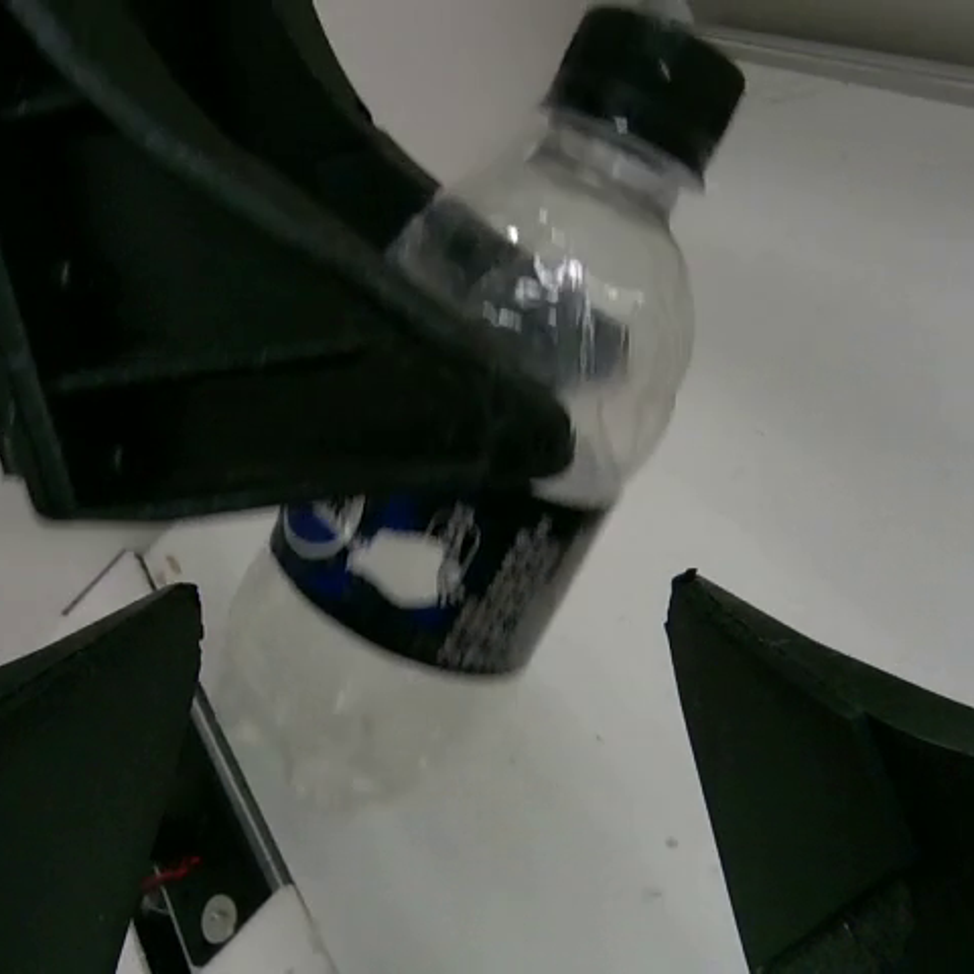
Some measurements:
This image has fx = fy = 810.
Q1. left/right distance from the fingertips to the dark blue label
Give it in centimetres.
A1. Looks like 0.3 cm right.

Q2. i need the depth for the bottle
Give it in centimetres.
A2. It's about 14.3 cm away.

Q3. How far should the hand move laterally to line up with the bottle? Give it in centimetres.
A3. About 0.9 cm left, I think.

